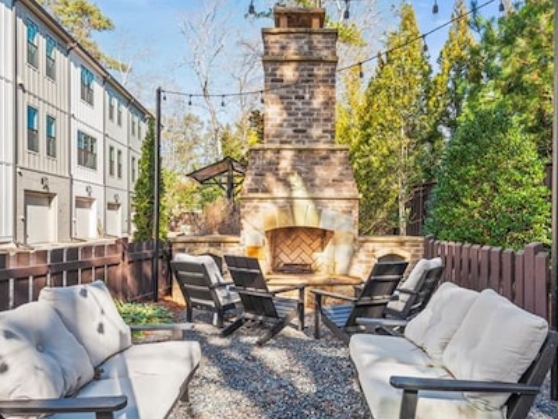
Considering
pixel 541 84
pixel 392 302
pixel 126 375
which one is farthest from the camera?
pixel 541 84

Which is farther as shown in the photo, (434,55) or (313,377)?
(434,55)

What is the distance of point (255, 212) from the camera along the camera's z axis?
24.9 ft

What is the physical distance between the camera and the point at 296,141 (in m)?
7.76

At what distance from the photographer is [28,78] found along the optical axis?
51.0 feet

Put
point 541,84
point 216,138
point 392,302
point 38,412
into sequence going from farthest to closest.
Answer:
point 216,138, point 541,84, point 392,302, point 38,412

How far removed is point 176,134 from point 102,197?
27.2 feet

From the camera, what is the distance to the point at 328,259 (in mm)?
7771

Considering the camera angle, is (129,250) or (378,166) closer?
(129,250)

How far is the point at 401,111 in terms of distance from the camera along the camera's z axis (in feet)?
41.9

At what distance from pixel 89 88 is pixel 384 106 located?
12.6 metres

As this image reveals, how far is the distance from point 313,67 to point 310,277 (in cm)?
322

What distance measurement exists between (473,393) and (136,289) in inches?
217

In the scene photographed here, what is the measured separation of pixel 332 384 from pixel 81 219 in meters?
17.9

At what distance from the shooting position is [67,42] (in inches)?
706

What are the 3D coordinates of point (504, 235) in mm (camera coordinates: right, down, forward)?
(2803, 321, 6007)

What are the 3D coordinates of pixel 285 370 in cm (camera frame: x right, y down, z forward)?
(5, 129, 391)

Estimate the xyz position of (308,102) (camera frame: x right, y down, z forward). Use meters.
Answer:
(0.47, -1.65, 7.74)

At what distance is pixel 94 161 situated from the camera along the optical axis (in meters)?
20.5

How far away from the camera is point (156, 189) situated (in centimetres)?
749

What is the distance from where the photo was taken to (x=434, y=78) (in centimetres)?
1320

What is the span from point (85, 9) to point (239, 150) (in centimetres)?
1084

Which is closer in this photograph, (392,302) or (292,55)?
(392,302)
